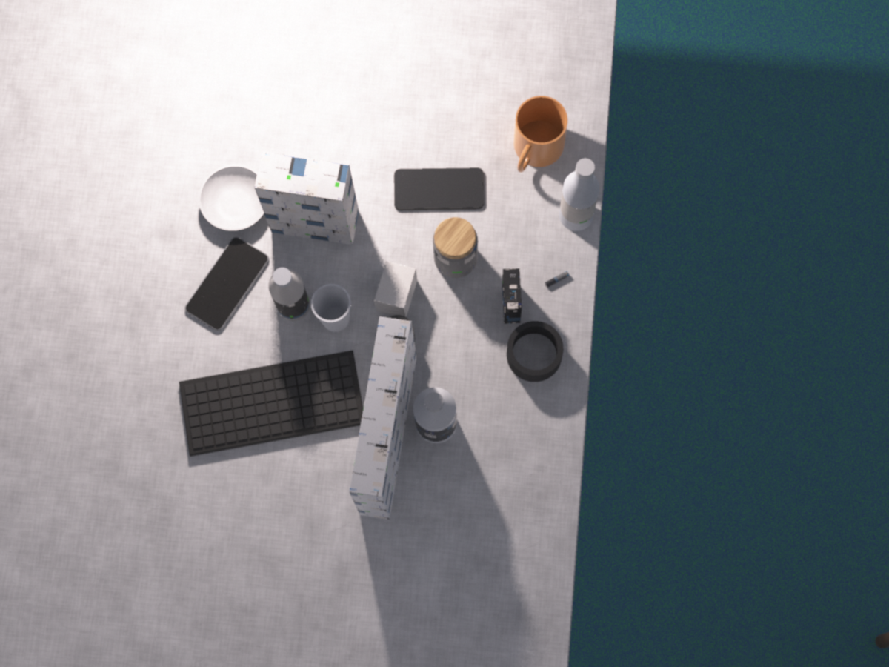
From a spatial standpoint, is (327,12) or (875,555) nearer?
(327,12)

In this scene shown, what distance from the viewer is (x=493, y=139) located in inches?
110.37

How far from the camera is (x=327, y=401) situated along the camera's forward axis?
2667 millimetres

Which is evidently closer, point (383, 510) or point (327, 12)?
point (383, 510)

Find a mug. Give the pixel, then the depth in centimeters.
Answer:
(539,132), 280.1 centimeters

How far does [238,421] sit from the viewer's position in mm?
2661

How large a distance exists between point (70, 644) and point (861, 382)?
67.87 inches

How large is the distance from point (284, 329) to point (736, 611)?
115.8cm

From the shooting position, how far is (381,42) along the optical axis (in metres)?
2.856

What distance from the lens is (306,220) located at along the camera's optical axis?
2.667 meters

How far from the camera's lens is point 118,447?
2670mm

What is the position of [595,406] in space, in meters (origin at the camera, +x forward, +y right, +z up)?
(3.338, 0.319, -0.154)

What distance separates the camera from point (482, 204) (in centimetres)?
276.3

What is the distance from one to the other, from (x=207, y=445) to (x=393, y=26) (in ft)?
2.735

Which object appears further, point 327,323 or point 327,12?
point 327,12

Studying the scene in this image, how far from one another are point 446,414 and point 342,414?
21.4 cm

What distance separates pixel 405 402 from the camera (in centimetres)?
260.1

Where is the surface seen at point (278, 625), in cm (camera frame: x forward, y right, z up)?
(258.8, -27.3, -47.8)
